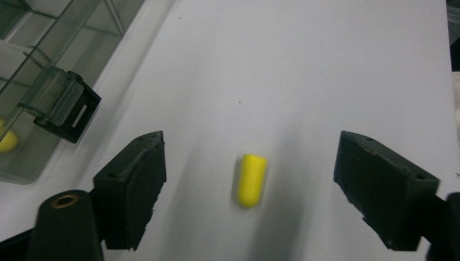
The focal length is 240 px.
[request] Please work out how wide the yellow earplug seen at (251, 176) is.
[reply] about 12 mm
